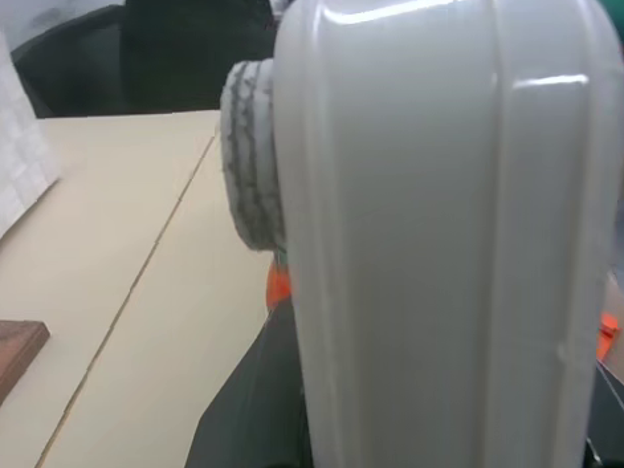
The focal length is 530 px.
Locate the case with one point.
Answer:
(448,277)

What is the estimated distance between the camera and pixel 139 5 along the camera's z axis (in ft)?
2.95

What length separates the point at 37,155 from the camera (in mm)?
512

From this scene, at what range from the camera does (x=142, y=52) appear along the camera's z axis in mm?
914

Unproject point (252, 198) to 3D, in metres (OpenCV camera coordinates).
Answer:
(-0.007, -0.004, 0.064)

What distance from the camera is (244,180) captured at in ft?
0.21

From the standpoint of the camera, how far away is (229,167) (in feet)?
0.21

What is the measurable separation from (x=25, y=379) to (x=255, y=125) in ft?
1.03

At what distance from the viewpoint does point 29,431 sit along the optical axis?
0.28 m

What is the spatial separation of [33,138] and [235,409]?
52.1 centimetres

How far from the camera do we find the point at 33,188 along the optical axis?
19.84 inches

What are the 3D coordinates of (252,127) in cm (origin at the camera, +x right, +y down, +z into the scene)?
(-0.7, -1.3, 6.4)

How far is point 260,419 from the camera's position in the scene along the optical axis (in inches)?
2.41

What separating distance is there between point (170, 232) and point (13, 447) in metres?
0.20

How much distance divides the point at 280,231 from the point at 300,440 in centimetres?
2.5
